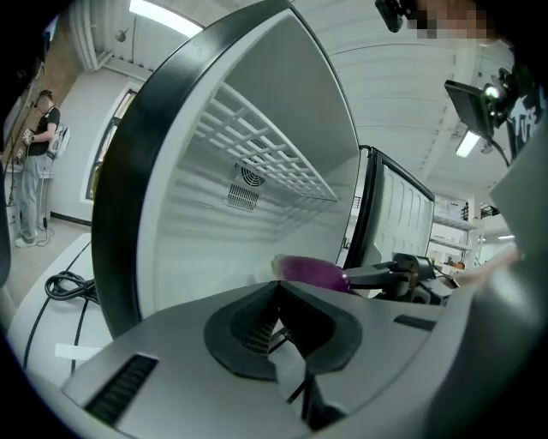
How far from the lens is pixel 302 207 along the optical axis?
412mm

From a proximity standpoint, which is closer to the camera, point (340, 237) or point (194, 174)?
point (194, 174)

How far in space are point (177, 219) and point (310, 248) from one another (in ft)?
1.131

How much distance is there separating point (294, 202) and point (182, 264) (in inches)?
14.25

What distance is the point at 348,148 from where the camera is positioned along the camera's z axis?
31.2 centimetres

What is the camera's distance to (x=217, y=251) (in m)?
0.291

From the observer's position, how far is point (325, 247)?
0.348 meters

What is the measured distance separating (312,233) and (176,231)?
1.132 ft

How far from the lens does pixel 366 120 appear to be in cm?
158.1

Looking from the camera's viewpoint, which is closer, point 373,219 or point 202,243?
point 202,243

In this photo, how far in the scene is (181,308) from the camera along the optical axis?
0.192ft

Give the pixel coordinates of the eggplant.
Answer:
(312, 273)

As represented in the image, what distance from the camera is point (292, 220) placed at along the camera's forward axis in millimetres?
428

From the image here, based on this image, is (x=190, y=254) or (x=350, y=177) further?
(x=350, y=177)

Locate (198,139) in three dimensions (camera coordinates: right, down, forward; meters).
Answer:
(-0.132, -0.135, 0.181)

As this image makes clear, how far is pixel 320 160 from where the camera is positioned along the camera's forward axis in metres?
0.389

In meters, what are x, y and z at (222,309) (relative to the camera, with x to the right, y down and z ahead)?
(-0.031, 0.053, 0.064)

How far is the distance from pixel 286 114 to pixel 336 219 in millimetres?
295
